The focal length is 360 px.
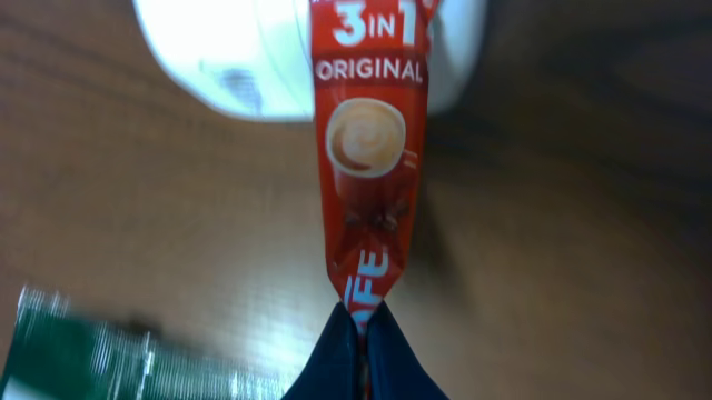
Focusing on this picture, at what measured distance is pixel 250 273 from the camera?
159mm

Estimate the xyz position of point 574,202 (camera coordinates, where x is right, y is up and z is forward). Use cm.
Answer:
(8.8, -0.2, 14.1)

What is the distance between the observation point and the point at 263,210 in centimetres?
15.6

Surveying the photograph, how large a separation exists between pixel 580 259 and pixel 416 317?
69 millimetres

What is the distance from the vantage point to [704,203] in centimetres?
13.6

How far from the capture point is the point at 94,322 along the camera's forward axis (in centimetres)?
16.9

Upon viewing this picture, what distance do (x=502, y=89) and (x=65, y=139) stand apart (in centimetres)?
19.3

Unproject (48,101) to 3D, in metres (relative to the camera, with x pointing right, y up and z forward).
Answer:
(-0.140, 0.044, 0.164)

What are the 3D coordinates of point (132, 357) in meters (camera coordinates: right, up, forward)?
(-0.103, -0.075, 0.168)

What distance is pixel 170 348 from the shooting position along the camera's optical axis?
166 mm

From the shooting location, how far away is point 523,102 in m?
0.141

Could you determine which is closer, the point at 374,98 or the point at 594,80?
the point at 374,98

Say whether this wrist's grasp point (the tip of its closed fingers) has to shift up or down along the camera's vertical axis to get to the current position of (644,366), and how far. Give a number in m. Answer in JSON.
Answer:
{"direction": "down", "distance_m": 0.032}

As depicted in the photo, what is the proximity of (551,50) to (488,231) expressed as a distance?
0.074 metres

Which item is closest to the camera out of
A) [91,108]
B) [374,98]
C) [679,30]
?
[374,98]

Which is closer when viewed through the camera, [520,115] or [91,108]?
[520,115]

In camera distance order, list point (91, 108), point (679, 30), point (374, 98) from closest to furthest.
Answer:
point (374, 98), point (679, 30), point (91, 108)

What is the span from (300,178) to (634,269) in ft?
0.453

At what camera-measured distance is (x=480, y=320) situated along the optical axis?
0.489ft

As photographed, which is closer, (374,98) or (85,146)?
(374,98)

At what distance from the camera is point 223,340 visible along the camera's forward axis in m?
0.163

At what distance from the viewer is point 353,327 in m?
0.079

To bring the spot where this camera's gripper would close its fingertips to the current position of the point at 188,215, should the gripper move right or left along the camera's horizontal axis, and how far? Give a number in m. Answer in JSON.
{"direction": "left", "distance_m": 0.073}

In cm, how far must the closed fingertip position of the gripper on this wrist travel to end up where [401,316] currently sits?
6.3

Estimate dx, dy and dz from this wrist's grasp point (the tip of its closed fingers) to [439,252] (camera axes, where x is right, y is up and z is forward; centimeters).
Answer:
(3.6, 1.2, 5.4)

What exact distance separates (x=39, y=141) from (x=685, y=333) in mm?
288

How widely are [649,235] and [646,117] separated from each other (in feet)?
0.149
